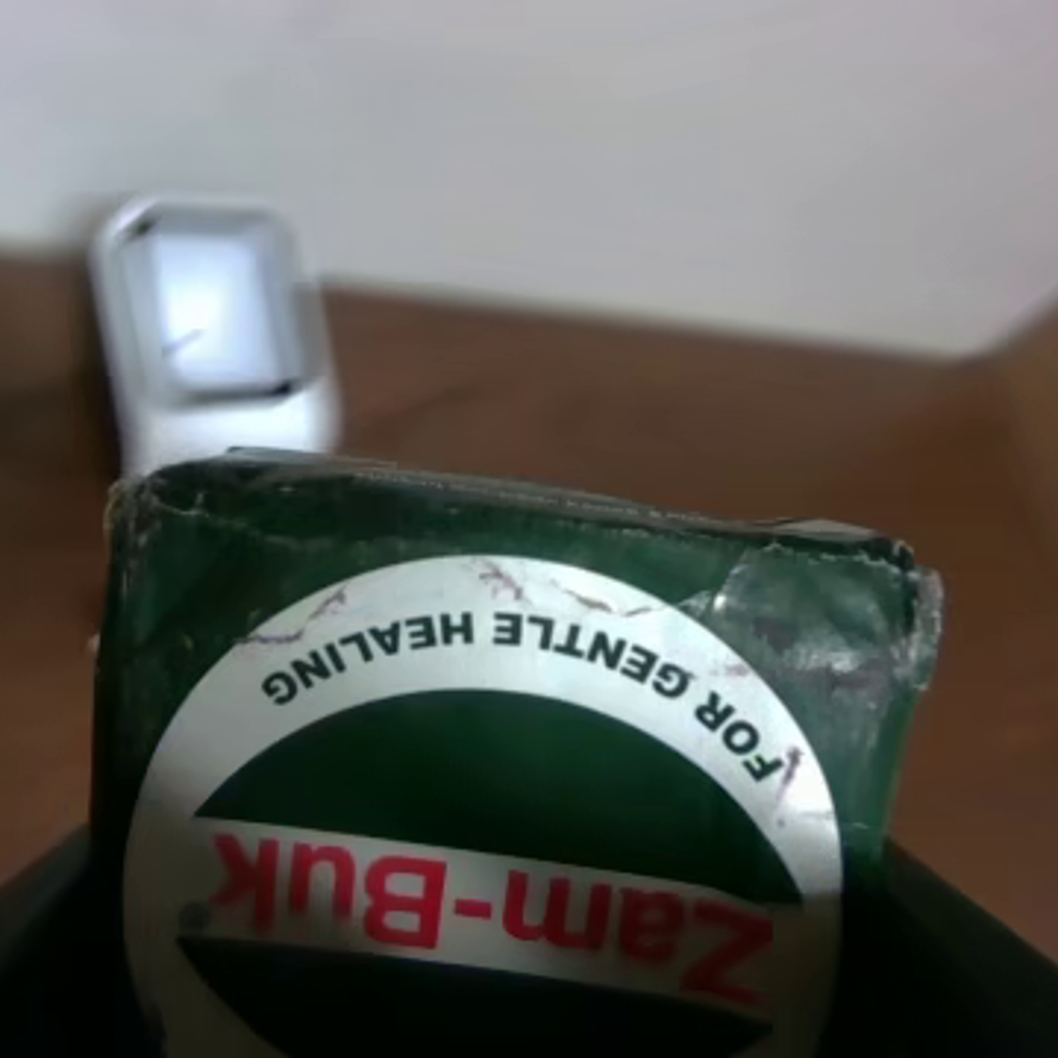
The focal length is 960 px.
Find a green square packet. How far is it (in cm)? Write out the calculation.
Pixel: (506, 709)
Edges: (96, 743), (886, 815)
Size in the image = √((886 - 96)² + (815 - 743)²) = 793 px
Actual size ≈ 6.1 cm
Distance = focal length · actual size / size in the image = 960 · 6.1 / 793 = 7.4 cm
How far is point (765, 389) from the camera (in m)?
0.729
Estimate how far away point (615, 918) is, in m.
0.072
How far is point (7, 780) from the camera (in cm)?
35.1
